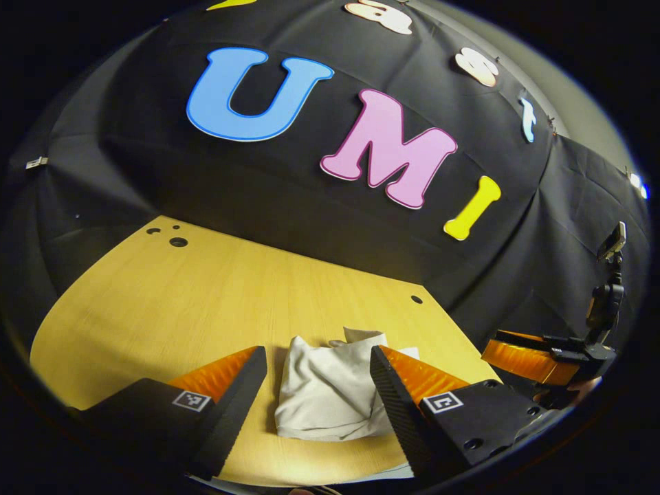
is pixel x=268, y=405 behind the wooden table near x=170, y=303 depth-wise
no
